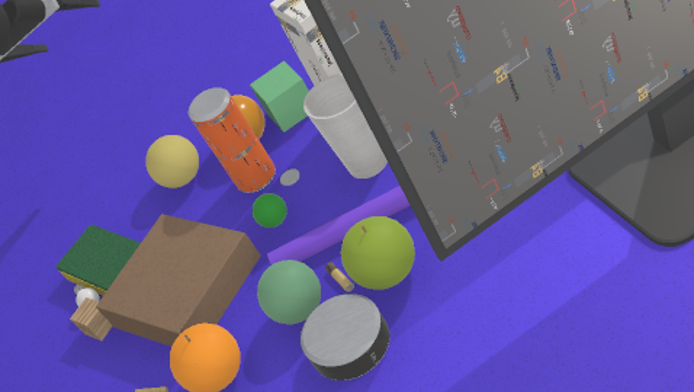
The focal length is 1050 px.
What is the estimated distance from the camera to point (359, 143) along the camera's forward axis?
45.79 inches

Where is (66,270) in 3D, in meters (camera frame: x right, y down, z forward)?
(-0.341, 0.091, 1.259)

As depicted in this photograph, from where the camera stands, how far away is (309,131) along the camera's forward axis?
1302 millimetres

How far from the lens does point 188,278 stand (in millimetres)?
1148

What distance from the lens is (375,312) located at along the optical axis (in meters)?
1.029

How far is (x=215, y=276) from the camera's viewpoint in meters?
1.133

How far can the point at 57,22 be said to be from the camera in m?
1.735

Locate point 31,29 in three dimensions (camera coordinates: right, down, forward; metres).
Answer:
(-0.387, -0.204, 1.272)

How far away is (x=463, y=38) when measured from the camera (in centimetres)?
83.9

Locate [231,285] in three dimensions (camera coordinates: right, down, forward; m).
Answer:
(-0.128, 0.099, 1.156)

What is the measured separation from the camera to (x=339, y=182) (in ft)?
4.010

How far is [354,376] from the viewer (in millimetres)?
1023
